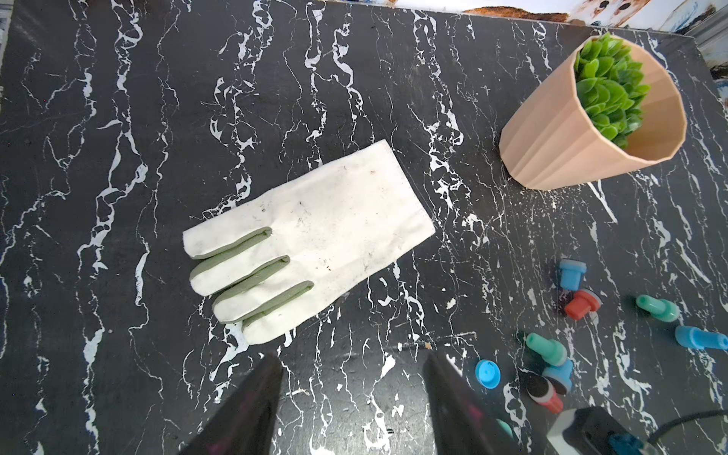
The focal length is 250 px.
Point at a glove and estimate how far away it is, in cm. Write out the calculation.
Position in the image: (315, 236)
Edge pixels: (207, 295), (415, 194)
Span in the image = sqrt((415 - 207)^2 + (295 - 194)^2) = 231 px
Real span ≈ 24.9 cm
Depth = focal length * real span / span in the image = 250 * 24.9 / 231 = 26.9 cm
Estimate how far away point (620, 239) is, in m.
0.366
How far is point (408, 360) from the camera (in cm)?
27.9
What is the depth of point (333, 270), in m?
0.277
